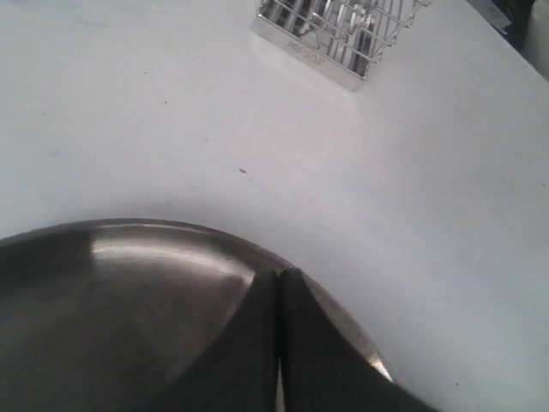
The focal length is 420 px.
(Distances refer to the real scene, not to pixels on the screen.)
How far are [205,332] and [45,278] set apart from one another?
7.3 cm

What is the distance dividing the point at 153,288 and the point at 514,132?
1.329ft

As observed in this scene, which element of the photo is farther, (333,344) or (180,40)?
(180,40)

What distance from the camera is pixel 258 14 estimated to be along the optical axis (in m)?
0.323

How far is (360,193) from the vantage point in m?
0.294

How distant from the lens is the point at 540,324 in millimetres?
303

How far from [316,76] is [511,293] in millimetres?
218

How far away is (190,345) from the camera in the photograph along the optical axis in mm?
192

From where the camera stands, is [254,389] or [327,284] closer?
[254,389]

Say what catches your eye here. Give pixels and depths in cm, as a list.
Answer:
- plate (129, 284): 19.4 cm

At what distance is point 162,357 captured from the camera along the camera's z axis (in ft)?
0.605

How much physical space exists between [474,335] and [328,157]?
0.148 metres

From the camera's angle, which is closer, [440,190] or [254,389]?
[254,389]

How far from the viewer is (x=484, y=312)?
11.18 inches

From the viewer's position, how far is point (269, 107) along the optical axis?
300mm

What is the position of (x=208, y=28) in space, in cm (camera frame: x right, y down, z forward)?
(-4.8, -11.7, 31.5)

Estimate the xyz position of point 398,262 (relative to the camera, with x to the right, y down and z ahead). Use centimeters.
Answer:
(8.1, 4.9, 27.4)

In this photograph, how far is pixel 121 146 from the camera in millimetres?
231
